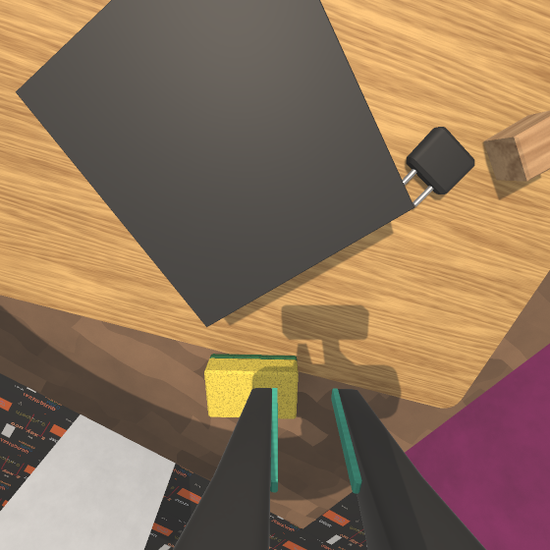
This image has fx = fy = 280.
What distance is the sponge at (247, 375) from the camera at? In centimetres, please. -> Roughly 25.6cm.
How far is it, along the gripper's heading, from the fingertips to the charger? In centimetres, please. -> Roughly 15.1cm.
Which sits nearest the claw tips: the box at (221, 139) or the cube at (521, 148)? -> The box.
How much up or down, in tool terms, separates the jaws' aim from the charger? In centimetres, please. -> Up by 6.4cm.
